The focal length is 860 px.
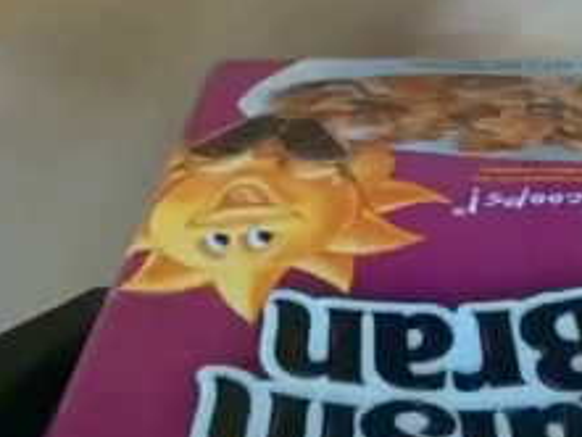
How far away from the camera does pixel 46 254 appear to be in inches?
7.23

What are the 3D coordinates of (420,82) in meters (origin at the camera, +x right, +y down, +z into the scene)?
(0.021, -0.022, 0.139)

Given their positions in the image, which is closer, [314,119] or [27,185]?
[314,119]

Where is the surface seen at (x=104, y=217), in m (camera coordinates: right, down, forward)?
(-0.038, 0.000, 0.181)

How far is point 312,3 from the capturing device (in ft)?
0.547

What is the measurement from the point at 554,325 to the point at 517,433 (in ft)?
0.050

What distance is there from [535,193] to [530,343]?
0.096ft

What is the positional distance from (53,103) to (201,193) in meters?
0.073

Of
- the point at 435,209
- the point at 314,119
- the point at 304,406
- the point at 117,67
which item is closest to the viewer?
the point at 304,406

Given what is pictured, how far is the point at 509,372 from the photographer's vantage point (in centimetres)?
8.0

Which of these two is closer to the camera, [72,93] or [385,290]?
[385,290]

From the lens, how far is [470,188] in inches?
4.30

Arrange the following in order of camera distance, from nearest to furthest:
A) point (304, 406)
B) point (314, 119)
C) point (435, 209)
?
point (304, 406)
point (435, 209)
point (314, 119)

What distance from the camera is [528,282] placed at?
9.1 cm

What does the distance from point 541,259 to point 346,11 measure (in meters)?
0.088

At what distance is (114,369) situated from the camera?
84 mm

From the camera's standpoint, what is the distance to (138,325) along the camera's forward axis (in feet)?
0.294

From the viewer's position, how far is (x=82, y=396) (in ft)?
0.265

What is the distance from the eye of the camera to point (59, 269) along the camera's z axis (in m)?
0.185

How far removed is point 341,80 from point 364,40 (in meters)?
0.030

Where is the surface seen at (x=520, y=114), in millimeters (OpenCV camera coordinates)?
(35, -16, 127)

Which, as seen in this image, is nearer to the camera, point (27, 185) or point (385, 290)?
point (385, 290)
